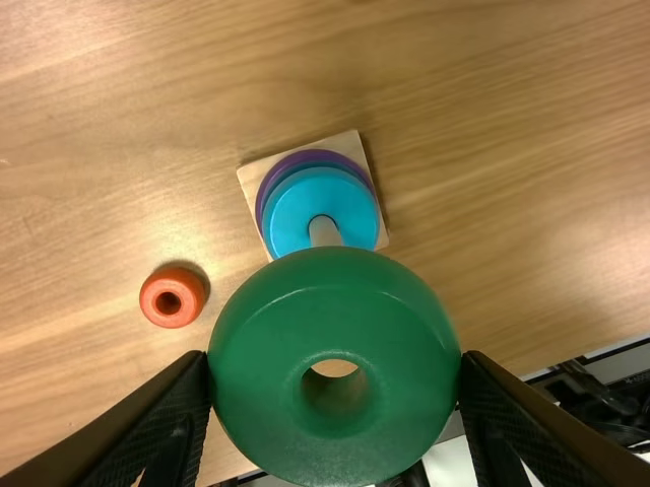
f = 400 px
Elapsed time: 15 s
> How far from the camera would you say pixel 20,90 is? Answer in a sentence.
It's about 24.7cm away.
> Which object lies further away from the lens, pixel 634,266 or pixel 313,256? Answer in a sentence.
It's pixel 634,266.
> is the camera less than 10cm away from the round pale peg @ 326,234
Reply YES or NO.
NO
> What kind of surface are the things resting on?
A wood-grain surface
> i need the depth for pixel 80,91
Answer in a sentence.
Its depth is about 25.1cm.
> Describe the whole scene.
Seen from above, two dark gripper fingers hold a thick green ring with a hole through its middle. Beyond it, a square wooden base with a pale peg carries a blue ring and a purple ring, and a small orange ring sits by itself to the left. Some black and silver equipment is partly visible at the bottom right.
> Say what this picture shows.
A gripper holds a green ring above a stacking toy on a wooden surface, with a small orange ring lying nearby.
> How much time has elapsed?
15 s
